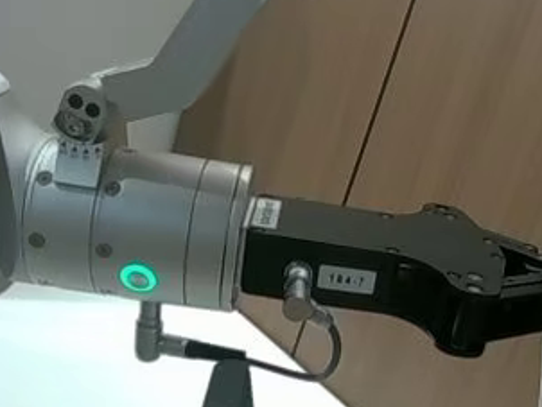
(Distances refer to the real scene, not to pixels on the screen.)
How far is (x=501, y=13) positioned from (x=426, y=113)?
123mm

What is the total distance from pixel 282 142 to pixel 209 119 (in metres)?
0.255

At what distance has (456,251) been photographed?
10.41 inches

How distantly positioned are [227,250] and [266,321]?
671mm

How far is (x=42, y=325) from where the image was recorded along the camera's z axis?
0.738 m

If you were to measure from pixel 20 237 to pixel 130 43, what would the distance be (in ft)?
3.249

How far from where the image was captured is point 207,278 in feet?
0.858

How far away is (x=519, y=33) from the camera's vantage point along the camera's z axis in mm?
630

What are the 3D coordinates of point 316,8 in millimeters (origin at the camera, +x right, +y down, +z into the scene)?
(62, -254, 956)

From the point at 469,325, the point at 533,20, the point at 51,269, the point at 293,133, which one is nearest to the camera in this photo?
the point at 469,325

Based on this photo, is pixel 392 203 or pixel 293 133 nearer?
pixel 392 203

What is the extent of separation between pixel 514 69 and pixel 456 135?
0.281 ft

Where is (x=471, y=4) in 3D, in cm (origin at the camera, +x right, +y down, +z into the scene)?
(19.5, -19.3, 69.1)

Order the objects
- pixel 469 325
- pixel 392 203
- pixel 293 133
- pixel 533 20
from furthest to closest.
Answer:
pixel 293 133 → pixel 392 203 → pixel 533 20 → pixel 469 325

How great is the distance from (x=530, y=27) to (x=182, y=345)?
0.469 metres

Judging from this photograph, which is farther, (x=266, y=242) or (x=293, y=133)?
(x=293, y=133)

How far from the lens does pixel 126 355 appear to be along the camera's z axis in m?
0.716

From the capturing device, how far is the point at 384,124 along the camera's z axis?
0.786 metres

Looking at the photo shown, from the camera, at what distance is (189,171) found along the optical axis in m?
0.268

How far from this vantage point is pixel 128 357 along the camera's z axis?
0.713 meters

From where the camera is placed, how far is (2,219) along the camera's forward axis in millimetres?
268

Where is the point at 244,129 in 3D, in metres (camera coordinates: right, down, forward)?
(-0.036, -0.108, 1.087)
